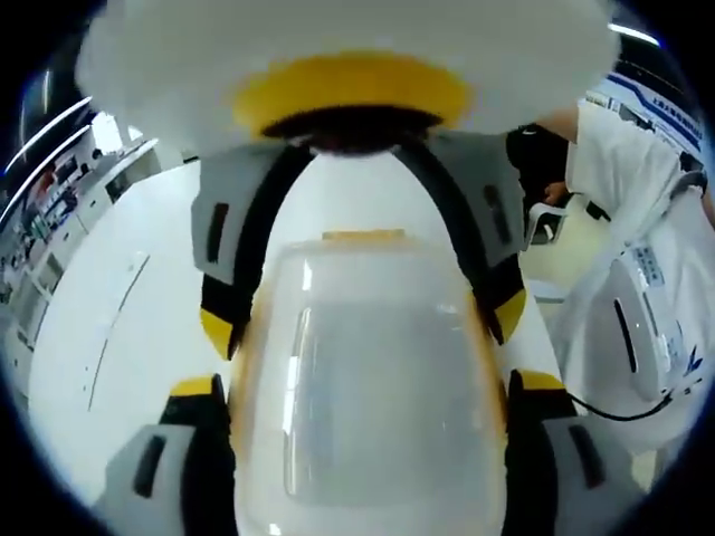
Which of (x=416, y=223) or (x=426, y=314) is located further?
(x=416, y=223)

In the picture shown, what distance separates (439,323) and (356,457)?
0.456 ft

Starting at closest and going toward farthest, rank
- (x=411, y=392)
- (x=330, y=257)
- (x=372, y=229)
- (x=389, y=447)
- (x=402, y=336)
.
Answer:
(x=389, y=447) → (x=411, y=392) → (x=402, y=336) → (x=330, y=257) → (x=372, y=229)

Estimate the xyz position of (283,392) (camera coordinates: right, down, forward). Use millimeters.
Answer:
(-66, 103, 166)

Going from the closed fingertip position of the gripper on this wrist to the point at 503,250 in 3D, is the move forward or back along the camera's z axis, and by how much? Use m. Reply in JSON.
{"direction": "back", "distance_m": 0.034}

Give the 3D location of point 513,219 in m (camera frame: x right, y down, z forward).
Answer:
(0.062, -0.020, 0.082)

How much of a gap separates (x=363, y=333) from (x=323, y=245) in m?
0.124

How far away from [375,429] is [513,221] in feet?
0.540

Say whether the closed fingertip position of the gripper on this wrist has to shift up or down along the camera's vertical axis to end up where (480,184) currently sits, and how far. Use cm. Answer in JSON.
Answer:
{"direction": "up", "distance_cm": 8.1}

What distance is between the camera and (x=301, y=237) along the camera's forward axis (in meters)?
0.292

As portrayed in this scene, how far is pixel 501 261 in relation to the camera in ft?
0.309

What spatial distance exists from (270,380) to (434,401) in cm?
13.6

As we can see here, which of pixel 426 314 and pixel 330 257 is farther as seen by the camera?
pixel 330 257

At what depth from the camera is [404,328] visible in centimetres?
20.6

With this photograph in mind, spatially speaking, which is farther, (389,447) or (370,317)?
(370,317)

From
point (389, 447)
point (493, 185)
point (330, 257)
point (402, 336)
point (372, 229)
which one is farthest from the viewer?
point (372, 229)

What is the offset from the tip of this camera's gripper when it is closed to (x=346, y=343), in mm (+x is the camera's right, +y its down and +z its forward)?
(-12, 16, 73)

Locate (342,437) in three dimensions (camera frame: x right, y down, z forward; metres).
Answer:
(-0.016, 0.128, 0.143)

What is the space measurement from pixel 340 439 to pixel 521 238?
0.576 ft

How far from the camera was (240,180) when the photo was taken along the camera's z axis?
0.228 feet

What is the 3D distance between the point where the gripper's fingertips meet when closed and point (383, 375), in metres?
0.068

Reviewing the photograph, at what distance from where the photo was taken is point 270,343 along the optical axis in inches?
7.72

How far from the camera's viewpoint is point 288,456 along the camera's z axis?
5.10 inches

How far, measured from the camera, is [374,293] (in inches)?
9.18

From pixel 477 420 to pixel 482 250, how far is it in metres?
0.147

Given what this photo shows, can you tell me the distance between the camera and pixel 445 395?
6.38 inches

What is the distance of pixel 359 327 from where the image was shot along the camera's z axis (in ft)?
0.682
